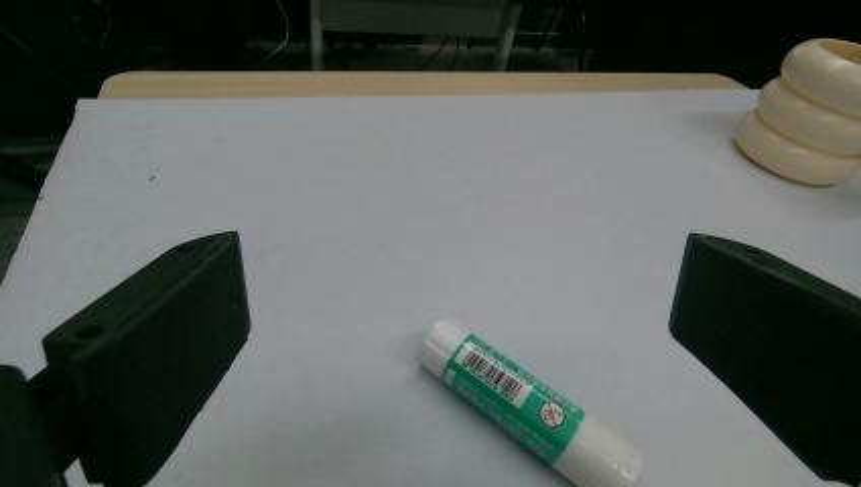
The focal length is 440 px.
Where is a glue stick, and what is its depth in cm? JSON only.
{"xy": [569, 439], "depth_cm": 17.5}
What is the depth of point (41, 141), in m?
1.238
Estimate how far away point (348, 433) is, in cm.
18.4
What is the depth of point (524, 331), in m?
0.236
